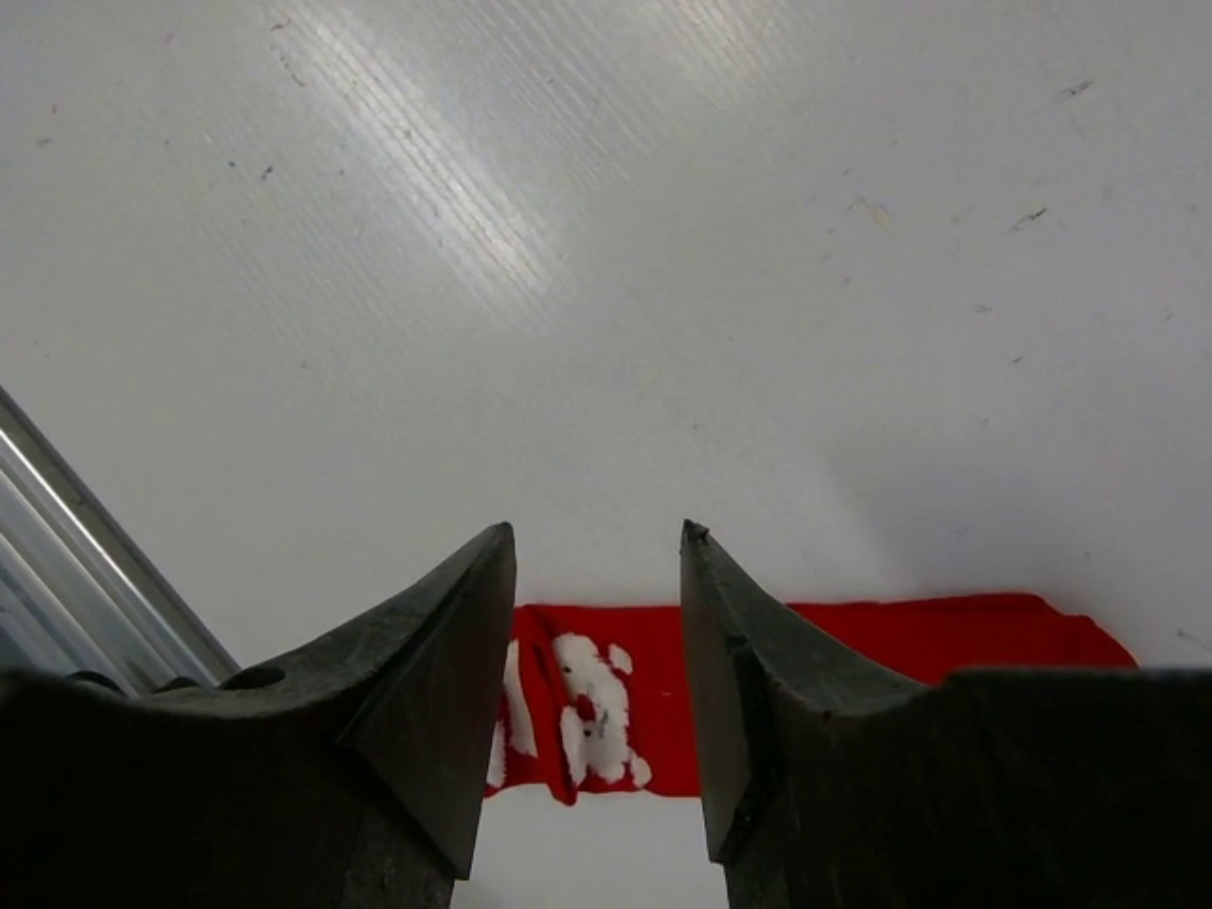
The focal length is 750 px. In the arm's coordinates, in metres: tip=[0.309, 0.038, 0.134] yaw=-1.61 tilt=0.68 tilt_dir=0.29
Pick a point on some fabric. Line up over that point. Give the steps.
Fabric: pixel (595, 701)
Spot straight below the gripper: (697, 421)
Offset right in the image ≈ -0.036 m
Offset up in the image ≈ -0.112 m
Image right, in the arm's axes = (cos(yaw), sin(yaw)) = (cos(-1.61), sin(-1.61)) = (-0.039, -0.999)
Image up, in the arm's axes = (-sin(yaw), cos(yaw)) = (0.999, -0.039)
Move = offset right × image right + offset up × image up = -0.036 × (-0.039, -0.999) + (-0.112) × (0.999, -0.039) = (-0.110, 0.040) m
Target = tip + move = (0.309, 0.038) + (-0.110, 0.040) = (0.199, 0.078) m
Length of the move = √((-0.110)² + 0.040²) = 0.117 m
Already lined up (within 0.02 m)? 0.117 ≥ 0.02, so no
